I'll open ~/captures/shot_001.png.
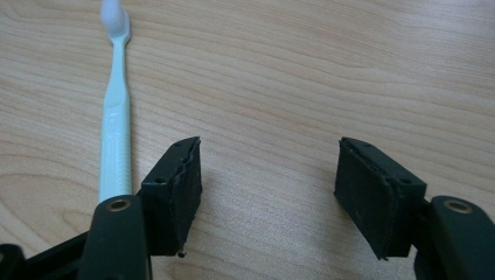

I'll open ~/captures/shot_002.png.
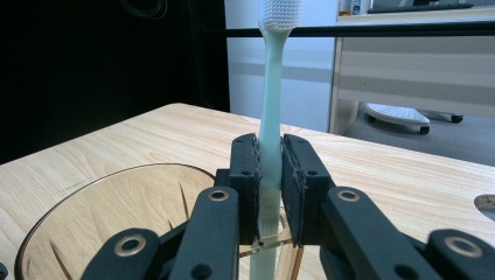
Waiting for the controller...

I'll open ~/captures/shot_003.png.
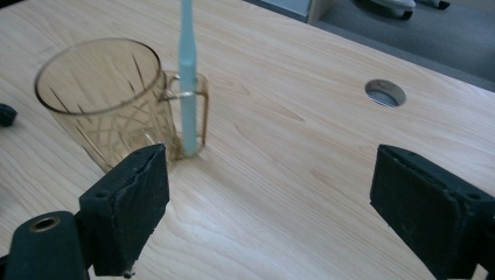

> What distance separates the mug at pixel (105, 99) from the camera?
21.5 cm
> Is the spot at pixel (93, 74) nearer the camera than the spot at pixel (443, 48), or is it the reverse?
the spot at pixel (93, 74)
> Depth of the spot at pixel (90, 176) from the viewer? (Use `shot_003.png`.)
23.0 cm
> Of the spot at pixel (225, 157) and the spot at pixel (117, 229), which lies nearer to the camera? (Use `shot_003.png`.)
the spot at pixel (117, 229)
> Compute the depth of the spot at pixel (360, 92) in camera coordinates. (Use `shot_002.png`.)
130.5 cm
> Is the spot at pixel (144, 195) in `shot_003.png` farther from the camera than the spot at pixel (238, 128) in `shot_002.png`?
no
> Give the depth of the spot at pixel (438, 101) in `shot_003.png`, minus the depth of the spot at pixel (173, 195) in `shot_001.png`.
24.5 cm
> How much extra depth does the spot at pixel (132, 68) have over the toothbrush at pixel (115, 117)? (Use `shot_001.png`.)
2.5 cm
